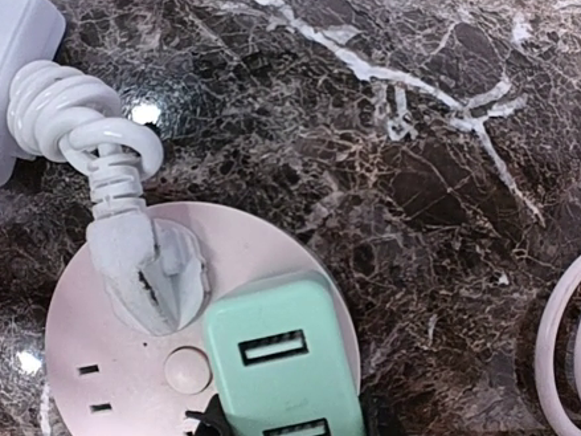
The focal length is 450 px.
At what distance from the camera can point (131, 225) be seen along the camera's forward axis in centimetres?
10.7

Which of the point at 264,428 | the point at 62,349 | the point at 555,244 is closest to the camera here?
the point at 264,428

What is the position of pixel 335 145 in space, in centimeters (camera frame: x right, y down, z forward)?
(1.6, -2.6, 15.8)

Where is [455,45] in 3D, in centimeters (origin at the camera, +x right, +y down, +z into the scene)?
(6.4, -6.6, 15.8)

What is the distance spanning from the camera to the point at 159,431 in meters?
0.13

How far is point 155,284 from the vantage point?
112 mm

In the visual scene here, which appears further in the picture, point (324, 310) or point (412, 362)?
point (412, 362)

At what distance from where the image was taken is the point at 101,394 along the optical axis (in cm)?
12.8

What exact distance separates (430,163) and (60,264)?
0.475ft

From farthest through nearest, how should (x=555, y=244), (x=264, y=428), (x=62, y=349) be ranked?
(x=555, y=244)
(x=62, y=349)
(x=264, y=428)

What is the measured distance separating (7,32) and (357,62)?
13.5 cm

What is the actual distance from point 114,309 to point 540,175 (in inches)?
5.99

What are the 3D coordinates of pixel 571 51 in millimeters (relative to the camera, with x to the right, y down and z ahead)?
(116, -68, 154)

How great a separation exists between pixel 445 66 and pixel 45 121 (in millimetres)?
142

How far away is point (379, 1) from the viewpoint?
0.16 metres

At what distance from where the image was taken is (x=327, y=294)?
83 millimetres

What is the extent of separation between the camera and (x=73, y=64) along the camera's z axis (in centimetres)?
16.8

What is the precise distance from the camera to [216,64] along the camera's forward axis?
0.535 ft

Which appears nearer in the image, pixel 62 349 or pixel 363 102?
pixel 62 349

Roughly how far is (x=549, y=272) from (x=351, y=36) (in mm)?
116

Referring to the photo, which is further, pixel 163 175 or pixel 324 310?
pixel 163 175

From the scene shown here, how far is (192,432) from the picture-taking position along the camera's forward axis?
77mm

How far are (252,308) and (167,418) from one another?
2.72 inches
